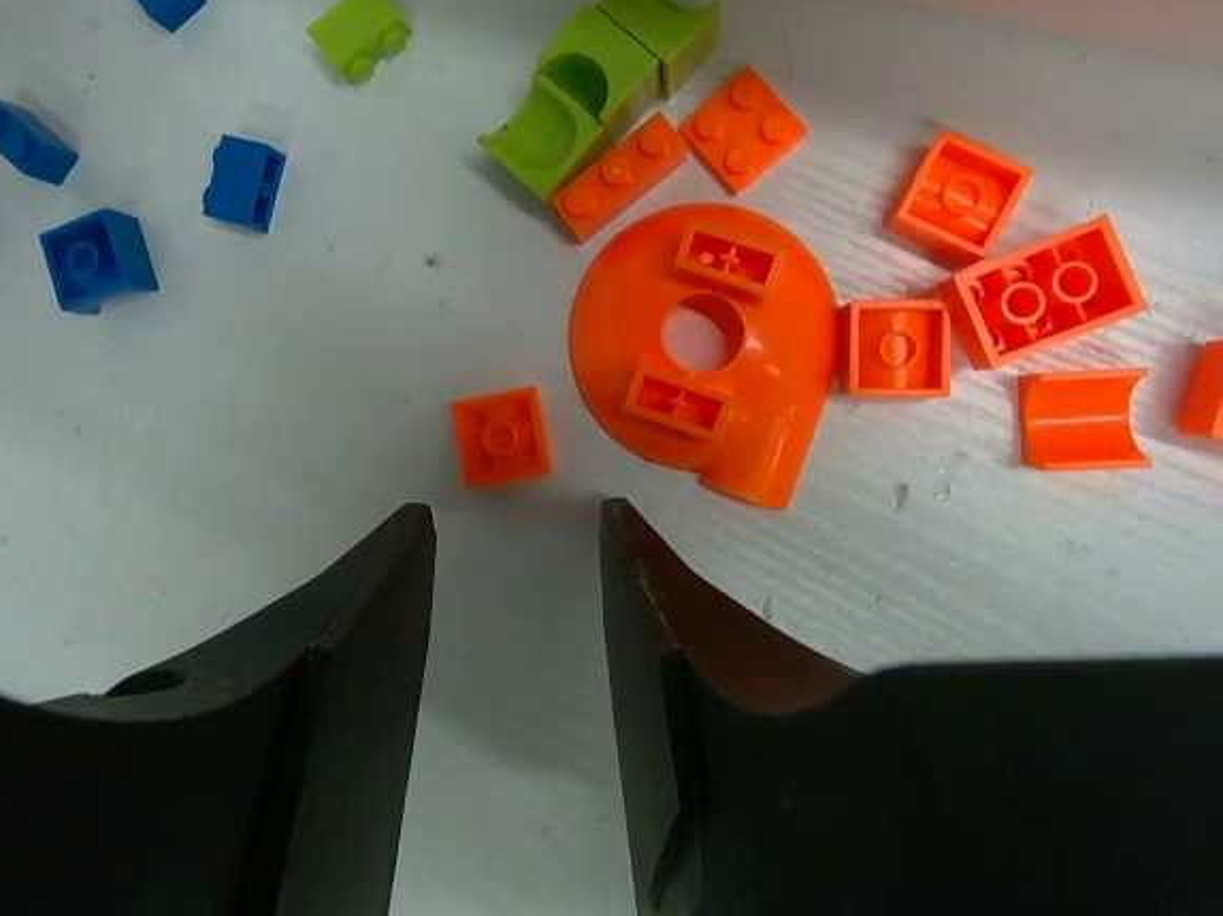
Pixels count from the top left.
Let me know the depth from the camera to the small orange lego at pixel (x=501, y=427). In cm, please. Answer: About 15.2 cm from the camera.
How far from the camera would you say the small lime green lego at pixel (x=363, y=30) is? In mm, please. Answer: Maybe 151 mm.
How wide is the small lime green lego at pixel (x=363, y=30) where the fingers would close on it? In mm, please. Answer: Around 16 mm, I'd say.
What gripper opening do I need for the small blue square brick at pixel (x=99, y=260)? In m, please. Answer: My estimate is 0.018 m.
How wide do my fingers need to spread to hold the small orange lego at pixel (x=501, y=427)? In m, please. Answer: 0.016 m wide.
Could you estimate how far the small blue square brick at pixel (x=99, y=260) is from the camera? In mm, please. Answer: 159 mm, roughly.
